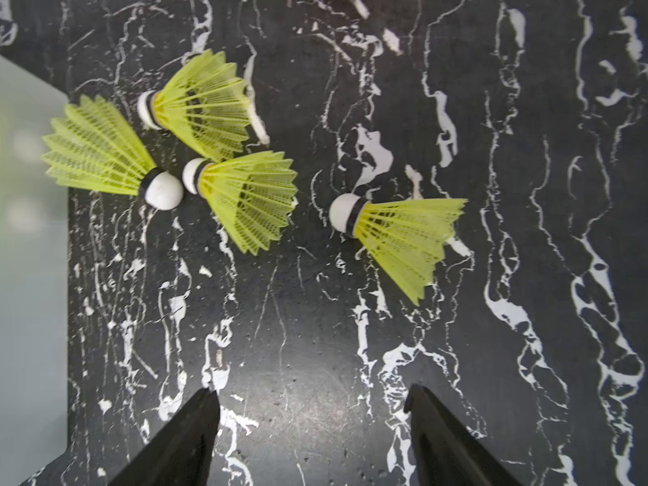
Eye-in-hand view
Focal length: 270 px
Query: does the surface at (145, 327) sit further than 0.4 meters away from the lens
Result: Nope
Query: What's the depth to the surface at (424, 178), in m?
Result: About 0.203 meters
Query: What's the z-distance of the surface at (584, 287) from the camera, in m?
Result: About 0.192 meters
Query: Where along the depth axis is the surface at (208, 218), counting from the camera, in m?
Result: About 0.216 meters
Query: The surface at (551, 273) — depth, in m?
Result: About 0.194 meters
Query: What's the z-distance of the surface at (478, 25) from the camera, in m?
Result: About 0.205 meters
